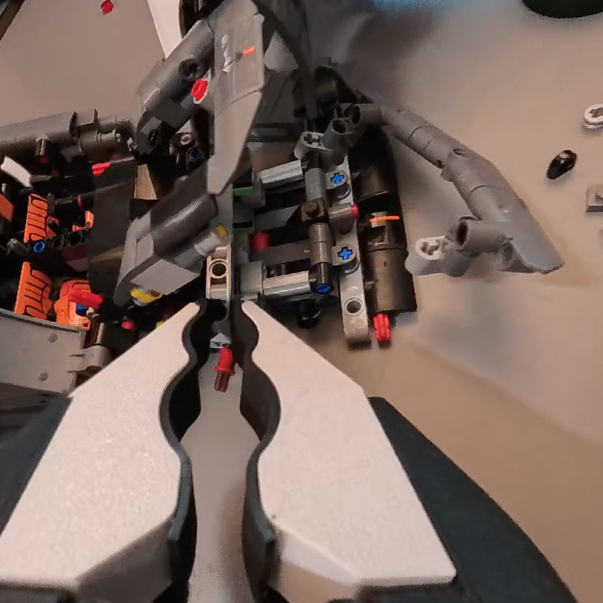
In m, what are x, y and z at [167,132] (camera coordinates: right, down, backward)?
(-0.045, -0.054, -0.155)

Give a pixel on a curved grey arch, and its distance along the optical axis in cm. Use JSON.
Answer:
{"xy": [477, 194], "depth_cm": 14.7}

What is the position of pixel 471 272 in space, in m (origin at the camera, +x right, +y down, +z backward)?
(0.054, -0.008, -0.171)

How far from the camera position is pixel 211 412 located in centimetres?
16.8

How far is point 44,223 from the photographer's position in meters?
0.173

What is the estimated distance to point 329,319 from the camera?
175 mm

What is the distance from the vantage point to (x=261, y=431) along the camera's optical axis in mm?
102

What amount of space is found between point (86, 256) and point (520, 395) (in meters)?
0.149

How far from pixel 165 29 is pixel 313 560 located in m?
0.168

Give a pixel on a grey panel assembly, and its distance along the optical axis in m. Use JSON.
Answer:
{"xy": [226, 78], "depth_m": 0.126}

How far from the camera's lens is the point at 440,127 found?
202 millimetres

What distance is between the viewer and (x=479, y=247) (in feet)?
0.441

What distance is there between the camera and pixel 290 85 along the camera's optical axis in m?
0.189

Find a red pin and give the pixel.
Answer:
(223, 369)

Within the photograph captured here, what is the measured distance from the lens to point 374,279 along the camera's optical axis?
0.170 m

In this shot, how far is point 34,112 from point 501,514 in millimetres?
325
